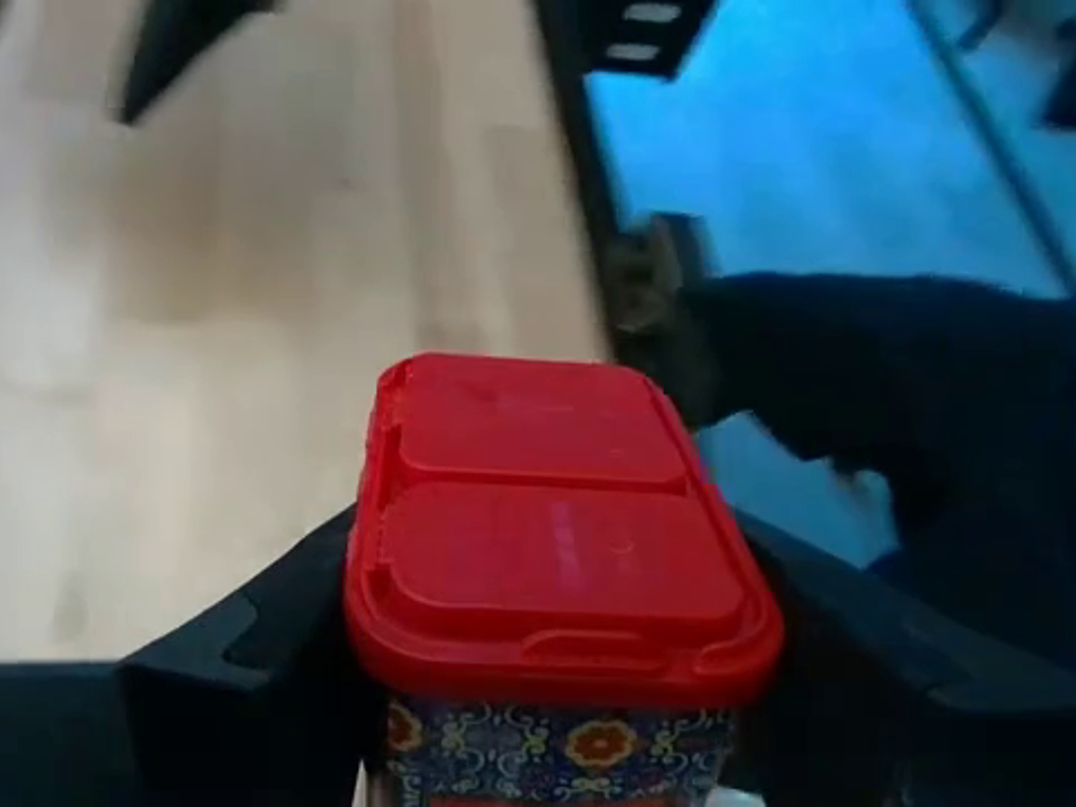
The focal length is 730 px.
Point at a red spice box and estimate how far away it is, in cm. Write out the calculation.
Location: (566, 617)
Endpoints: (348, 580), (761, 580)
Span in pixels = 761 - 348 = 413 px
Actual span ≈ 4.4 cm
Depth = focal length × actual span / span in pixels = 730 × 4.4 / 413 = 7.8 cm
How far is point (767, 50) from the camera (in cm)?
178.5
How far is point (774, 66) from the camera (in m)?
1.762
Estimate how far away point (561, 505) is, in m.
0.085
